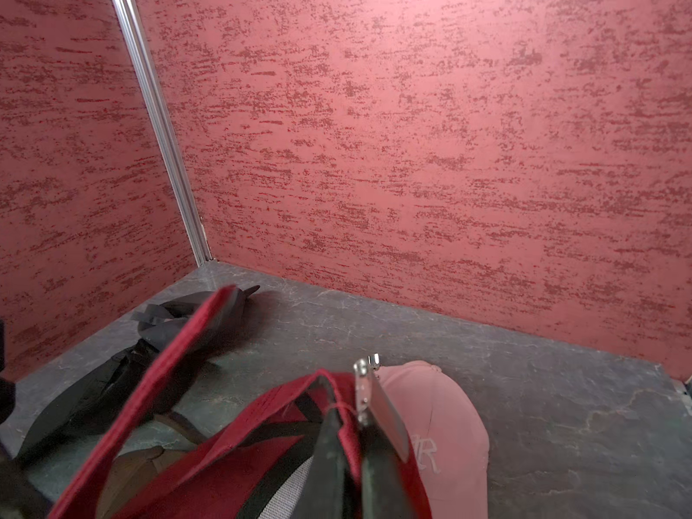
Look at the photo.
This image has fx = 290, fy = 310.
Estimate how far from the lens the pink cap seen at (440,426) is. approximately 39.4 centimetres
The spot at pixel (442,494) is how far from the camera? approximately 33.5 centimetres
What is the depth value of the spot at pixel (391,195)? approximately 59.0 centimetres
